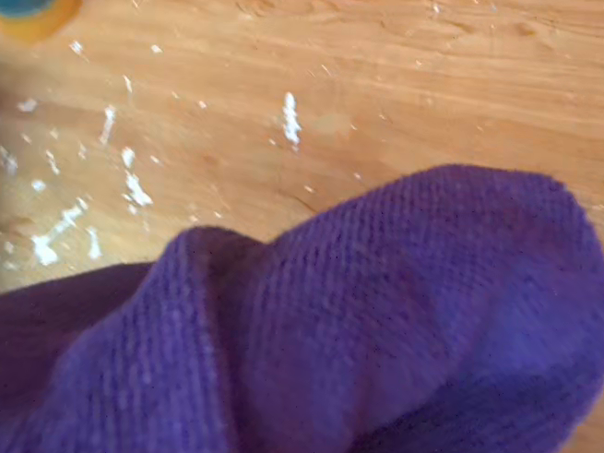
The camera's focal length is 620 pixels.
> Which lies at the greater depth: the surface at 131,43 or the cloth at 248,406? Tell me briefly.
Probably the surface at 131,43.
> From the camera, how far is the surface at 159,228? A rough figure will do. Tell me briefly.
About 0.31 m from the camera.
> Estimate how far from the lens the surface at 219,59 is. A rough figure will do. Answer in a sentence.
The depth is 0.35 m.
> Camera distance of the surface at 519,61? A rough figure will do. Tell me briefly.
0.34 m.
> Depth of the surface at 137,121 from the viewer? A rough figure will do. Tell me briefly.
Somewhere near 0.33 m.
> Which sits in front relative to the camera, the surface at 260,256 or the surface at 270,40? Answer in a sentence.
The surface at 260,256 is nearer.
> Determine the distance from the surface at 219,59 to the cloth at 248,406. A rough figure will do. Tell me briefly.
About 0.30 m, straight-line.
